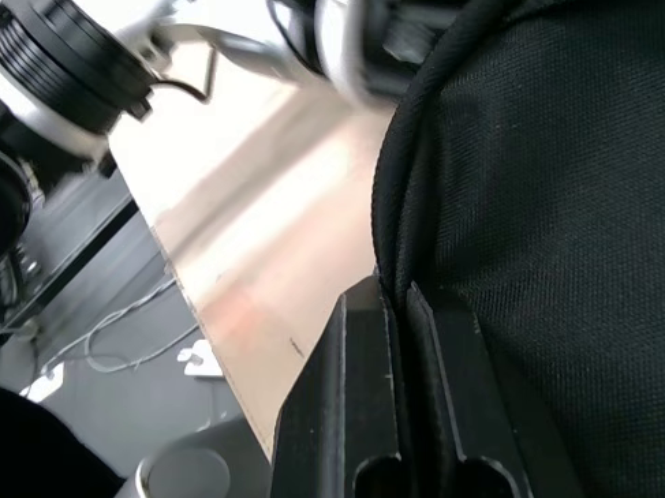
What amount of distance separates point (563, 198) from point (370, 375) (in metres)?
0.050

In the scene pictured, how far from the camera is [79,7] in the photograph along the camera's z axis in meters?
0.213

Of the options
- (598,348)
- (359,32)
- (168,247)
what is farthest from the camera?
(168,247)

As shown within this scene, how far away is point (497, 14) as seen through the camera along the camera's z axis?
89 millimetres

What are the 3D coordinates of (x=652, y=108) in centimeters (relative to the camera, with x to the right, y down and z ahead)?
(5.4, -2.4, 8.8)

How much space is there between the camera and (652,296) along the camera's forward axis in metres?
0.083

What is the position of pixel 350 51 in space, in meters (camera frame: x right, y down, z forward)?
(0.006, -0.065, 0.175)

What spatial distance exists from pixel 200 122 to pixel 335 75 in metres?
0.206

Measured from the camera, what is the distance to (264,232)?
26.5cm

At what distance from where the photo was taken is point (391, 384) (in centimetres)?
6.6

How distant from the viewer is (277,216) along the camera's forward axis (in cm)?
26.7

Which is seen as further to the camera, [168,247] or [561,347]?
[168,247]

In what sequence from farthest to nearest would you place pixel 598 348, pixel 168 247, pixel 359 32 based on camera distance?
1. pixel 168 247
2. pixel 359 32
3. pixel 598 348

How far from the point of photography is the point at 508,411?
0.205 feet

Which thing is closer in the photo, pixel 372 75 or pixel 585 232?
pixel 585 232

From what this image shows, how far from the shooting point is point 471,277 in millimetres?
94

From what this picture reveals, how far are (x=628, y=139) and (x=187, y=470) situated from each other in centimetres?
34.8

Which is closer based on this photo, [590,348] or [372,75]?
[590,348]

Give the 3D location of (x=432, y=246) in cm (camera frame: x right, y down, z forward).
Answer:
(1.8, -0.1, 9.5)

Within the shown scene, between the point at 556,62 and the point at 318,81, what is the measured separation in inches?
5.12

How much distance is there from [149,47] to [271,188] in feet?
0.298

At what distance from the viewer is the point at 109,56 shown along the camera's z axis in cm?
22.1

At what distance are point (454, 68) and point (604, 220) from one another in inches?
1.44
